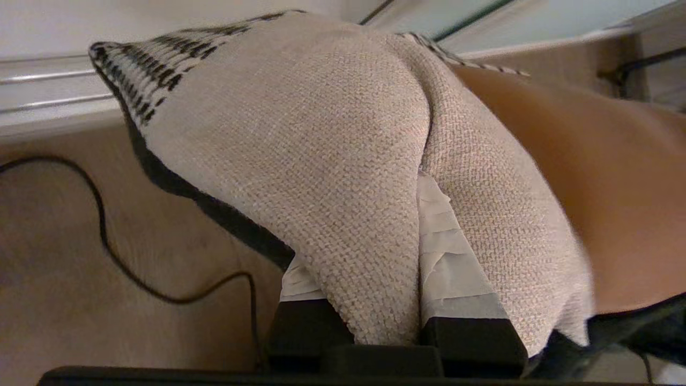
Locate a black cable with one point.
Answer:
(105, 239)

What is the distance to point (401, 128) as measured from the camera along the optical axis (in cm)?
10.9

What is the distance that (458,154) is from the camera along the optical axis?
11.6 centimetres

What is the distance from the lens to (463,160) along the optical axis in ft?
0.380
